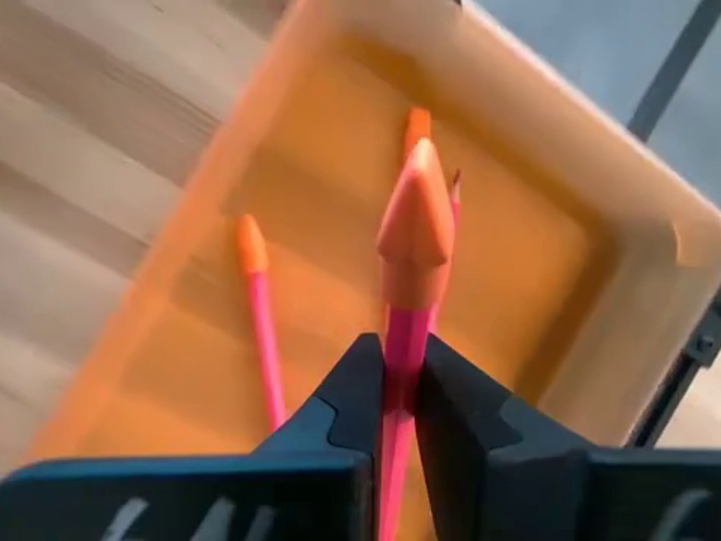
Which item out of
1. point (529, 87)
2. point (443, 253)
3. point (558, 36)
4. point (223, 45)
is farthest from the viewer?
point (558, 36)

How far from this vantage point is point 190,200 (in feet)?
0.67

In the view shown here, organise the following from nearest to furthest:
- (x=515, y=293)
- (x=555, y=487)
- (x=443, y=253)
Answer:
(x=555, y=487) → (x=443, y=253) → (x=515, y=293)

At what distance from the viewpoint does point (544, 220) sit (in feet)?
0.79

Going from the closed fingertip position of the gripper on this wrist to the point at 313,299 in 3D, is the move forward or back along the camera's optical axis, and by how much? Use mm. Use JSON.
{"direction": "forward", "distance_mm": 112}

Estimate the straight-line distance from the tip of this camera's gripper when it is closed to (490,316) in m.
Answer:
0.14

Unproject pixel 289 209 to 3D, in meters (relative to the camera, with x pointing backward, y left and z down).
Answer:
(-0.214, 0.031, -0.027)

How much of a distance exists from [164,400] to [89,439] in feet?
0.12

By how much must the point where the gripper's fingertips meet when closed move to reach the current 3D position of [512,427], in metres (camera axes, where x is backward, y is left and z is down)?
(0.044, -0.011, 0.002)

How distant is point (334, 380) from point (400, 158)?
0.518 ft

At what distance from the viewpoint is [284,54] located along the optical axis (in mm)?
207

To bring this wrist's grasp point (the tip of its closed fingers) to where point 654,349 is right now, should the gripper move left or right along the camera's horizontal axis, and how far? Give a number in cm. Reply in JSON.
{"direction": "right", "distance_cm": 11.4}

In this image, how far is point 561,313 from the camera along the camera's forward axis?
0.25m

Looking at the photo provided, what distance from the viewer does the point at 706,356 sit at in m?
0.25

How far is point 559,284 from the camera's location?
0.25 meters

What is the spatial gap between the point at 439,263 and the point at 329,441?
1.26 inches

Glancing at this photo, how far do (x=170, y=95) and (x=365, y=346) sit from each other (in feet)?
0.51

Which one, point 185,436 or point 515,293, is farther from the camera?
point 515,293

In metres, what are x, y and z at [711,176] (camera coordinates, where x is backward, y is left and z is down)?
(-1.341, -0.967, -0.259)

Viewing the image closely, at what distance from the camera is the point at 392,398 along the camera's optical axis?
93mm

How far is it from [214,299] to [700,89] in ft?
5.05

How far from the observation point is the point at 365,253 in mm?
224

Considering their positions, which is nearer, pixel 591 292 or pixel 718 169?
pixel 591 292

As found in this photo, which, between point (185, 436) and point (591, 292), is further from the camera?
point (591, 292)

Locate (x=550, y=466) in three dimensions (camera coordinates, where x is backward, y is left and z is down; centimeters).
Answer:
(-4.4, -1.7, 1.8)

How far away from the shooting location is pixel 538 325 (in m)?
0.25

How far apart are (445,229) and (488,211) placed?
16.7 centimetres
